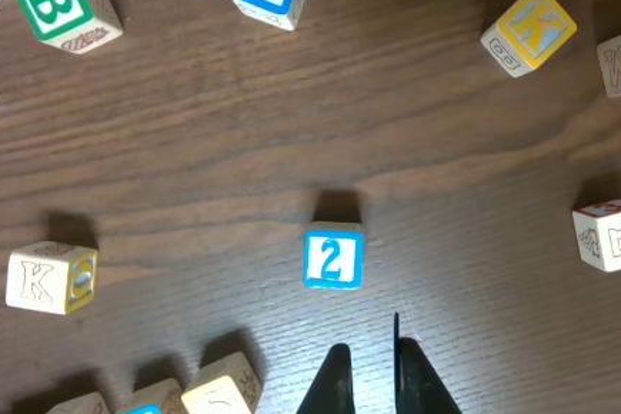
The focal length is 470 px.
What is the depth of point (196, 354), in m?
0.275
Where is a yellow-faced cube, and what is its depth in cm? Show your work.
Pixel: (521, 40)
Edges: (508, 11), (550, 56)
Size in pixels = sqrt((550 - 508)^2 + (56 - 11)^2) = 62 px
Real size: about 3.0 cm
Depth = focal length * real size / size in pixels = 470 * 3.0 / 62 = 22.7 cm
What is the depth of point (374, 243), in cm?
26.8
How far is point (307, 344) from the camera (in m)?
0.276
